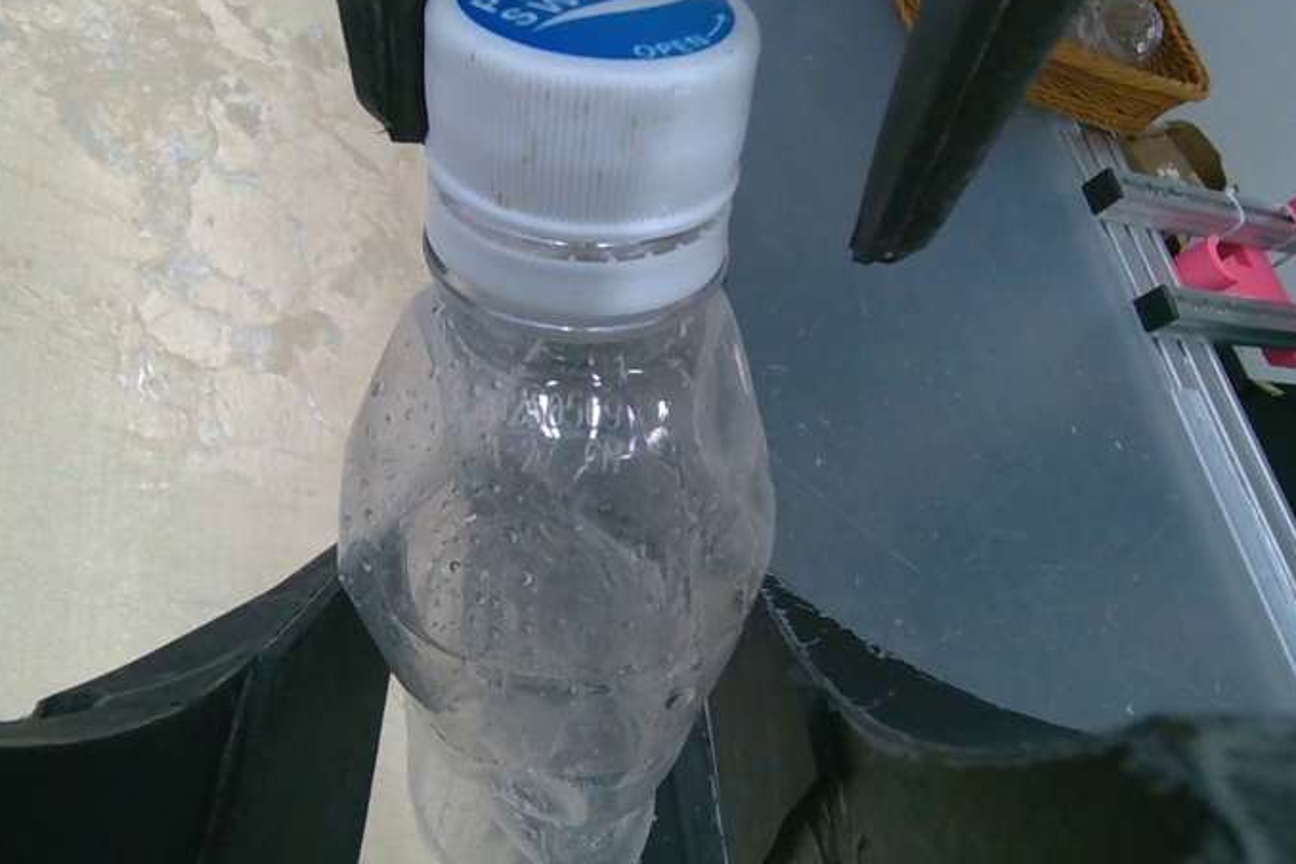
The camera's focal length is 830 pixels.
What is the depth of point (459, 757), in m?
0.12
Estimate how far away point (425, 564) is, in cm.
9.5
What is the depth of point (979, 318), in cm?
56.3
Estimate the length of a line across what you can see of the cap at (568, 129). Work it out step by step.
Actual size ~ 2.8 cm
Opposite edges: (429, 108), (739, 155)
Size in the image = sqrt((739 - 429)**2 + (155 - 108)**2) = 314 px
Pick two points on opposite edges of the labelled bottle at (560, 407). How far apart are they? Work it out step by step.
Actual size ~ 4.7 cm
Opposite edges: (362, 407), (756, 407)
Size in the image = 756 - 362 = 394 px
